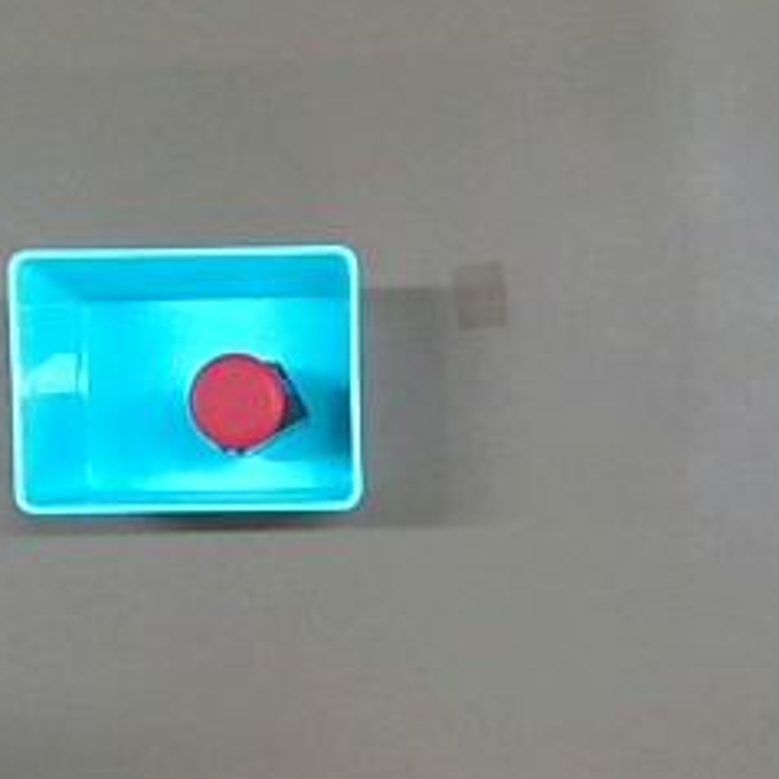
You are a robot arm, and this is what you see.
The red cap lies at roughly 51.4 cm from the camera.
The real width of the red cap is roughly 3.8 cm.
